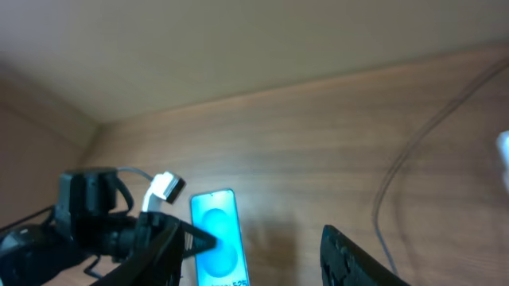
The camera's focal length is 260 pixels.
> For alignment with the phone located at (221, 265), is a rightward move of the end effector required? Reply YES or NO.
NO
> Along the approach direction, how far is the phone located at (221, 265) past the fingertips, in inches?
about 7.1 in
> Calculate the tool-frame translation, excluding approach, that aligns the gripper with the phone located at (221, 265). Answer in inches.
left by 1.7 in / down by 9.1 in
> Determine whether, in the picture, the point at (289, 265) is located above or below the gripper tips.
below
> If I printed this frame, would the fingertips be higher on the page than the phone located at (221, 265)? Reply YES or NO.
YES
